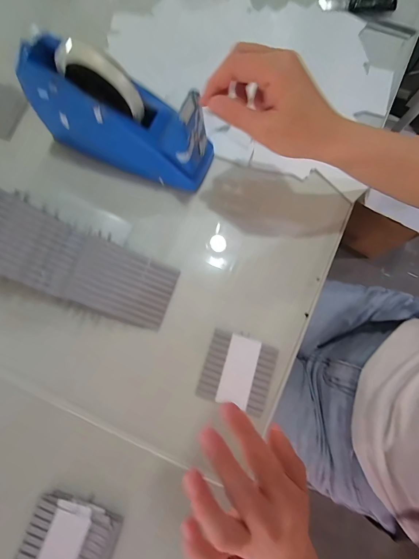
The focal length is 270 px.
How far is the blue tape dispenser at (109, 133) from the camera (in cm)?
31.3
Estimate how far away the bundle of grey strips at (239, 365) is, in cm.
31.5
